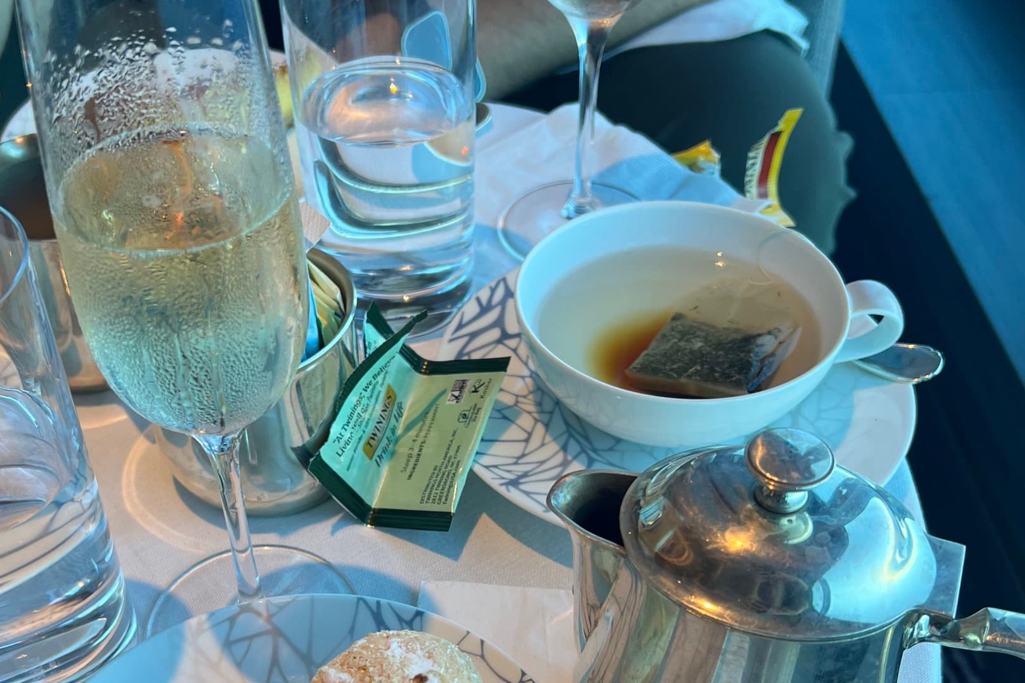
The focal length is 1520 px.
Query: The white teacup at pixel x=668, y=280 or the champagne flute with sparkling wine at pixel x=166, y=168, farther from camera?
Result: I think the white teacup.
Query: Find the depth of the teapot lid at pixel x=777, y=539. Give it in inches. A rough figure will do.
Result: About 15 inches from the camera.
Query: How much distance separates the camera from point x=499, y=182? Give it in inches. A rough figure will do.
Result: About 27 inches from the camera.
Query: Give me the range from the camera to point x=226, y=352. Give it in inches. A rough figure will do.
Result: Its depth is about 16 inches.
